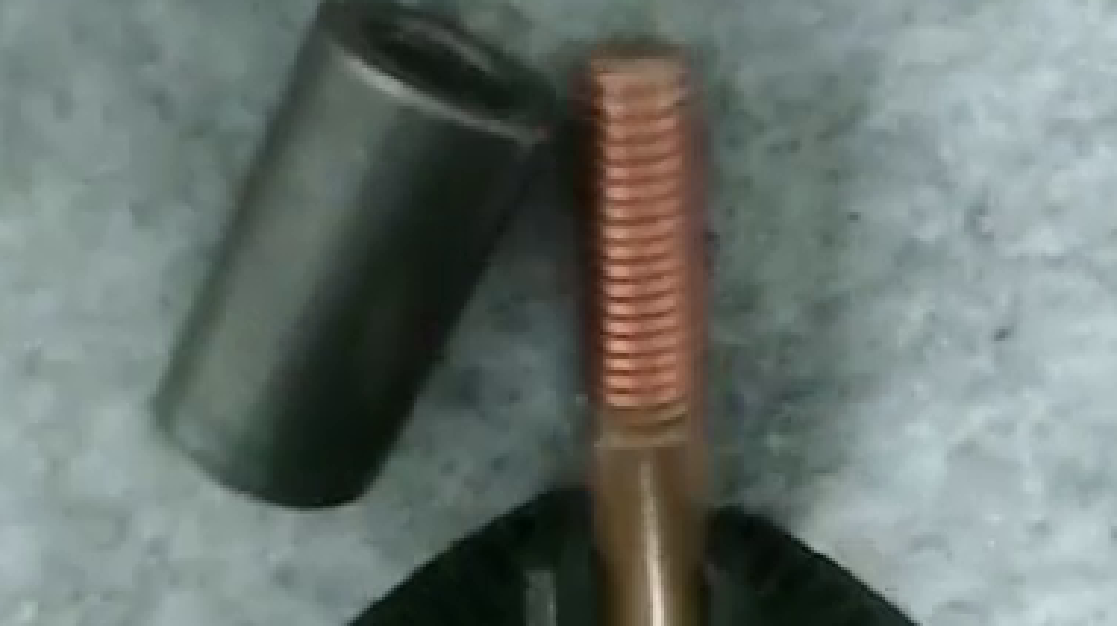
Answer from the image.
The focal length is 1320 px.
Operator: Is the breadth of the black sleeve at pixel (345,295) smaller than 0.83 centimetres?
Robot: no
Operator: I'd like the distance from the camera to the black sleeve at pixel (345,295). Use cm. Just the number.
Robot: 11.1
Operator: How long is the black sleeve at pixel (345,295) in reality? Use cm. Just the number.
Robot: 4.6
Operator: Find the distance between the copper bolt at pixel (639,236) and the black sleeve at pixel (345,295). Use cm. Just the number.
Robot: 2.5
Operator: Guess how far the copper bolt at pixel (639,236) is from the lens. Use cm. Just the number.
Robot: 11.3
